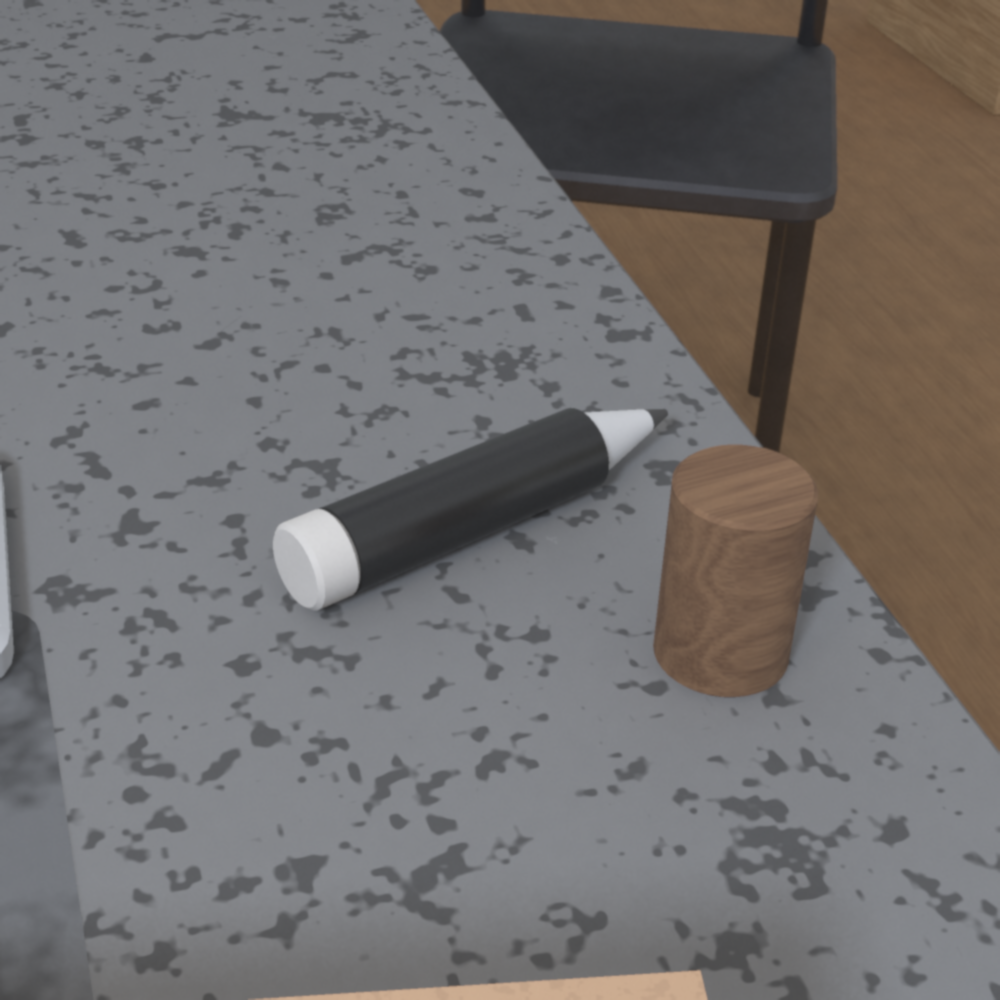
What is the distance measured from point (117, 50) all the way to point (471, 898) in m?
0.38

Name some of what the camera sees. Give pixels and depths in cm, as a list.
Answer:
- marker (452, 502): 33.3 cm

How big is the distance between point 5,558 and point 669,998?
20.2cm

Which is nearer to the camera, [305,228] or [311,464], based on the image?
[311,464]

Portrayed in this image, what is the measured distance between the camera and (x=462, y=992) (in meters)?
0.17

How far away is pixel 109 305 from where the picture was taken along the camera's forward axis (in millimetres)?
423

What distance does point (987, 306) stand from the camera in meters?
2.33

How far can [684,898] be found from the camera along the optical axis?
0.27 meters

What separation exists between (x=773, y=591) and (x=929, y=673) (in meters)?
0.04

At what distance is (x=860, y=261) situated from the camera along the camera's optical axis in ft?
7.97

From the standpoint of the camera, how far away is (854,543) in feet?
6.17

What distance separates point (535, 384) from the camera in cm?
39.9

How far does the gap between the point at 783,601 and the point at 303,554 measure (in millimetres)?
91

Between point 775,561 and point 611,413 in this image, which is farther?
point 611,413

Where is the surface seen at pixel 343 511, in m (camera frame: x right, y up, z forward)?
(-0.030, -0.002, 0.325)

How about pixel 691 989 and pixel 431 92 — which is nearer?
pixel 691 989

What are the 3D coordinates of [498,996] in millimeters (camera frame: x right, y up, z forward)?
(0, -49, 165)

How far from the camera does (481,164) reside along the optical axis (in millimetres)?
498
